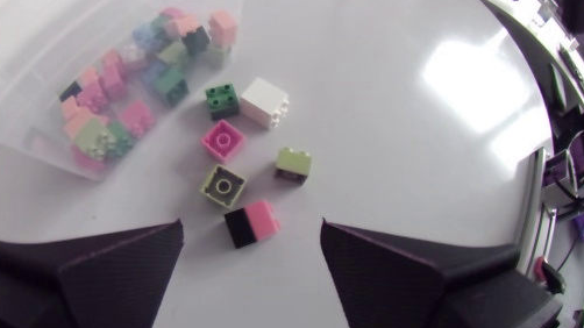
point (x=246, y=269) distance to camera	23.1cm
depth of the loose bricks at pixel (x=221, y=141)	25.3cm
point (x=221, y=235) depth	23.8cm
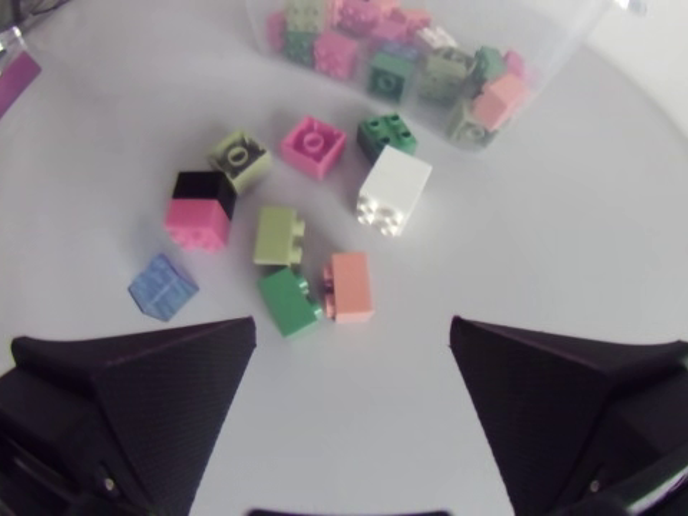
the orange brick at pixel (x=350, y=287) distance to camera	16.2cm
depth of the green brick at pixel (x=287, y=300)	15.8cm
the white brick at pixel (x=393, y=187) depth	18.2cm
